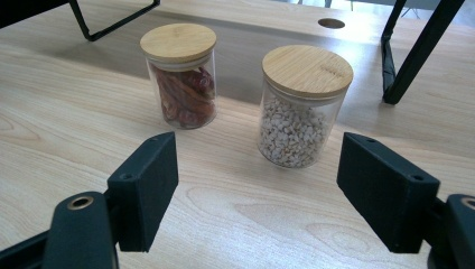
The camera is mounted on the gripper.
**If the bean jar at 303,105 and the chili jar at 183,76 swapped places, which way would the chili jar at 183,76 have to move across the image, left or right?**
right

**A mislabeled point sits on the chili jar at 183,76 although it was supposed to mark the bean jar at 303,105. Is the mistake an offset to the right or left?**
left

